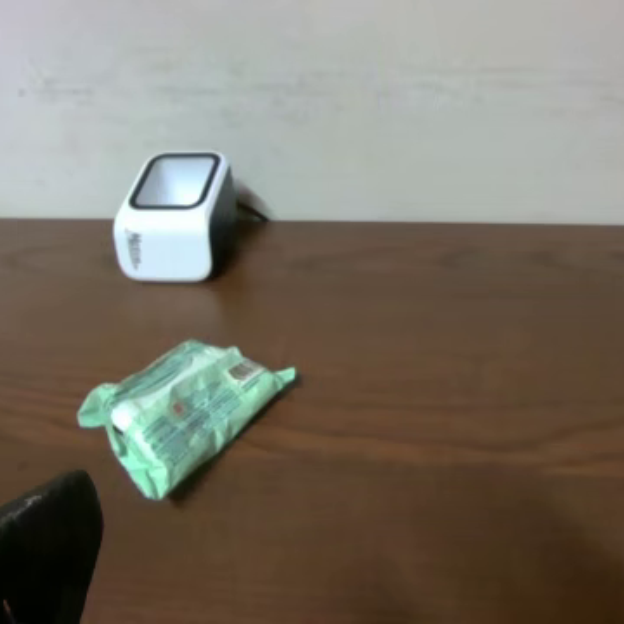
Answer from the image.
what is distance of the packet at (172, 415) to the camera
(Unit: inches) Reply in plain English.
In this image, the depth of the packet at (172, 415) is roughly 12.0 inches.
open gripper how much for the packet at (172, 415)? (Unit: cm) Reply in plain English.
To fit around the packet at (172, 415), the fingers should spread 6.5 centimetres.
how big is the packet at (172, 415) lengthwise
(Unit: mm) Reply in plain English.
The longest side of the packet at (172, 415) is approximately 96 millimetres.
